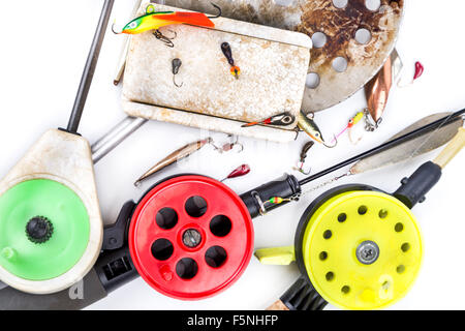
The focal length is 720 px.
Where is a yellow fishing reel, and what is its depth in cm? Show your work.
Location: (352, 251)
Edges: (261, 262), (416, 227)
Apparent span = √((416 − 261)² + (262 − 227)²) = 159 px
Actual span ≈ 8.1 cm
Depth = focal length × actual span ÷ apparent span = 720 × 8.1 ÷ 159 = 36.7 cm
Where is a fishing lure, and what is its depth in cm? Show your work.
Location: (174, 158)
Edges: (134, 182), (210, 138)
Apparent span = √((210 − 134)² + (182 − 138)²) = 88 px
Actual span ≈ 4.6 cm
Depth = focal length × actual span ÷ apparent span = 720 × 4.6 ÷ 88 = 37.6 cm
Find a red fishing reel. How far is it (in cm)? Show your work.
Location: (190, 237)
Edges: (133, 262), (248, 212)
Apparent span = √((248 − 133)² + (262 − 212)²) = 125 px
Actual span ≈ 6.3 cm
Depth = focal length × actual span ÷ apparent span = 720 × 6.3 ÷ 125 = 36.3 cm
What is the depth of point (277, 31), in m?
0.370
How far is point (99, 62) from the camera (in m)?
0.380
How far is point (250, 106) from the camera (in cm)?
37.2
